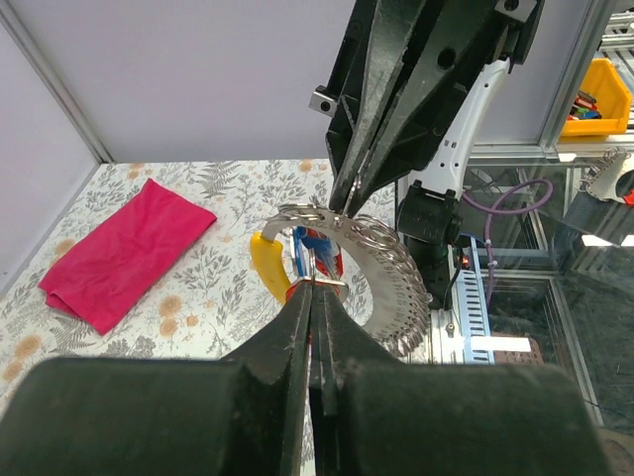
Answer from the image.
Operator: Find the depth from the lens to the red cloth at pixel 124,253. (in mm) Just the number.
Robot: 705
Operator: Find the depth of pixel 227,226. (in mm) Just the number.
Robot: 744
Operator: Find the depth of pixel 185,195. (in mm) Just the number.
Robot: 817
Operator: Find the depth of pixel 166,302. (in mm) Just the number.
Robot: 646
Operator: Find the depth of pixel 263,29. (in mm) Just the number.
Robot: 699
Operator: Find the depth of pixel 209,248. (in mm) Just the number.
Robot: 713
